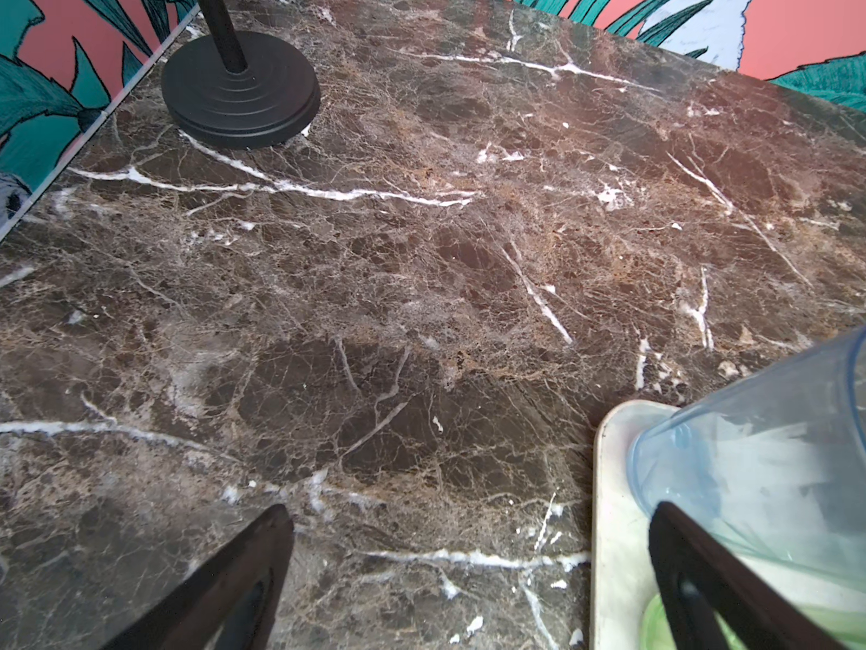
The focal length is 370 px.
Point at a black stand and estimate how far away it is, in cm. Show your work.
Pixel: (237, 84)
Opposite edges: (178, 49), (302, 130)
Apparent span = √((302 − 178)² + (130 − 49)²) = 148 px
True span ≈ 11.3 cm
Depth = focal length × true span ÷ apparent span = 370 × 11.3 ÷ 148 = 28.2 cm
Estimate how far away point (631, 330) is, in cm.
27.4
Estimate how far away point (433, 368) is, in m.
0.24
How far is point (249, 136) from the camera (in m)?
0.28
